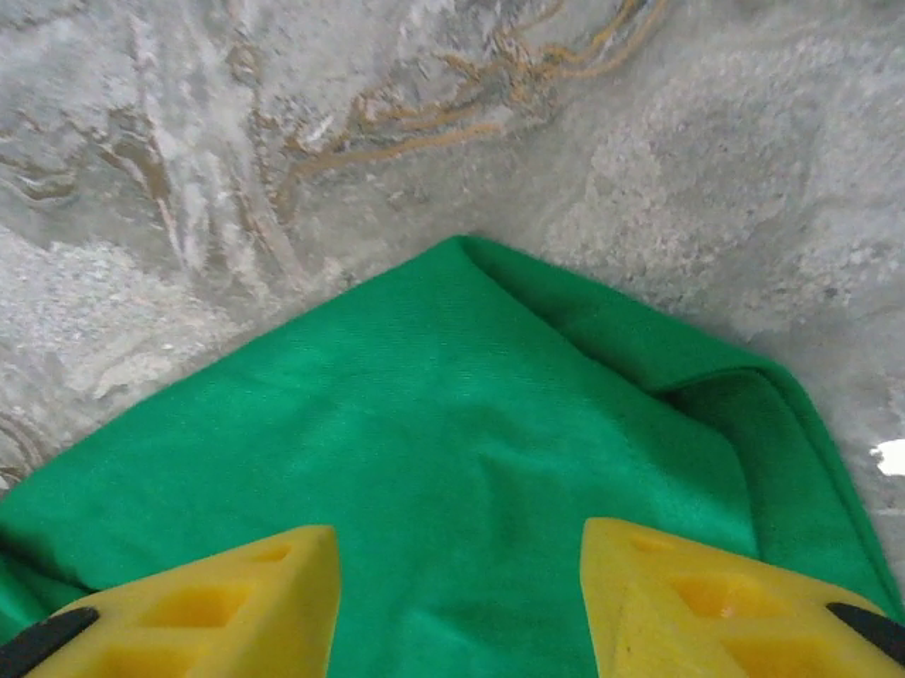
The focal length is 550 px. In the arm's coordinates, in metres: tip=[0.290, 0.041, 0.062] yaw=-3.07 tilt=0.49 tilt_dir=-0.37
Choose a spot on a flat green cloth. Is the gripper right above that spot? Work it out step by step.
Flat green cloth: at (426, 425)
Spot straight below the gripper: (530, 457)
Offset right in the picture ≈ -0.028 m
Offset up in the picture ≈ 0.003 m
Picture right, in the arm's axes = (cos(yaw), sin(yaw)) = (cos(-3.07), sin(-3.07)) = (-0.997, -0.072)
Picture up, in the arm's axes = (-sin(yaw), cos(yaw)) = (0.072, -0.997)
Move = offset right × picture right + offset up × picture up = -0.028 × (-0.997, -0.072) + 0.003 × (0.072, -0.997) = (0.028, -0.001) m
New position = tip + move = (0.290, 0.041) + (0.028, -0.001) = (0.318, 0.040) m
Distance to move = √(0.028² + (-0.001)²) = 0.028 m
Lined up (within 0.02 m)? 0.028 ≥ 0.02, so no
